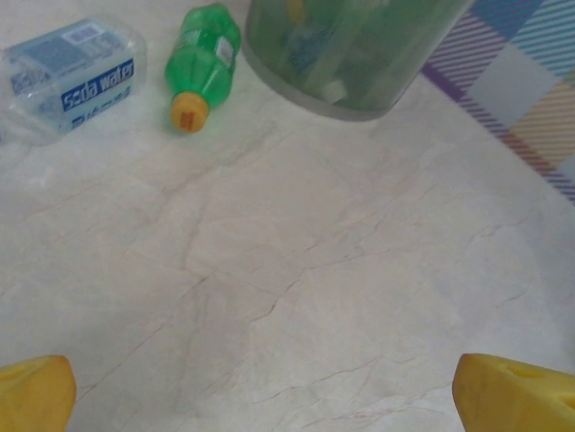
[request] If an object sitting exactly at the photo's centre swapped places with the green bottle at <199, 72>, which way would that object move, left or right?
[reply] Left
[request] After mirroring the image left-to-right, on which side of the gripper, left or right, would the green bottle at <199, 72> sit?
[reply] Right
